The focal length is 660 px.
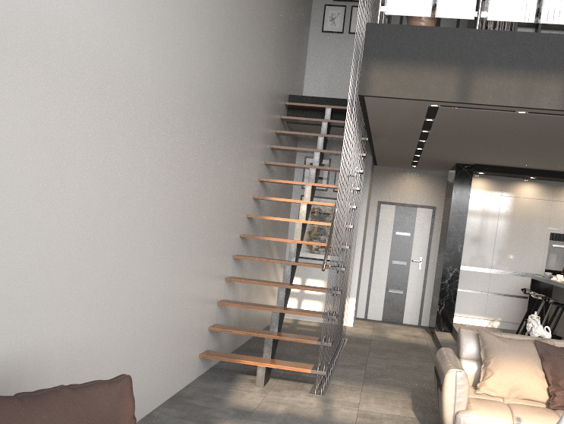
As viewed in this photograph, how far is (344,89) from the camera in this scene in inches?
414

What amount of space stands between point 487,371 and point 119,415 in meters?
3.42

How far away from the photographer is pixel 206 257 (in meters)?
5.94

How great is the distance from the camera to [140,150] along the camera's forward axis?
422cm

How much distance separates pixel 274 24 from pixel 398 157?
3.12 meters

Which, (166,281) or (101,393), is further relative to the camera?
(166,281)

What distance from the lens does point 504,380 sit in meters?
4.78

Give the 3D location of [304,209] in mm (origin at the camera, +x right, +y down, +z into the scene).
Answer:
(258, -23, 7574)

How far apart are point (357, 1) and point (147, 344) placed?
745 cm

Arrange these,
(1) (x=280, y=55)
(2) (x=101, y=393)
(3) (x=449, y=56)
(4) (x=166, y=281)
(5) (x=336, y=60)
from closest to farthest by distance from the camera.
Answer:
(2) (x=101, y=393)
(4) (x=166, y=281)
(3) (x=449, y=56)
(1) (x=280, y=55)
(5) (x=336, y=60)

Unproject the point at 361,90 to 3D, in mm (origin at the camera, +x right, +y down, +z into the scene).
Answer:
(682, -1022, 5849)

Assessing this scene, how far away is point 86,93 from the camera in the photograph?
3.46m

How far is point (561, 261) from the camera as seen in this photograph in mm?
10005

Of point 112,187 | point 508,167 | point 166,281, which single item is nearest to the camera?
point 112,187

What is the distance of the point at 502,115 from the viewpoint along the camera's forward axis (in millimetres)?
6087

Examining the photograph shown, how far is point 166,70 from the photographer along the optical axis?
4573 mm

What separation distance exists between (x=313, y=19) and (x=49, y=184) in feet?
26.7

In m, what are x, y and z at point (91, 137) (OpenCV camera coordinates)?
(-1.00, -0.38, 3.55)

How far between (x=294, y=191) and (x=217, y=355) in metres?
4.88

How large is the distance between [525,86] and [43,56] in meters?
4.03

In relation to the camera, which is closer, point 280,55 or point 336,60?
point 280,55

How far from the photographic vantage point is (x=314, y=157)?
8301 millimetres

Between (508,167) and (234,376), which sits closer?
(234,376)
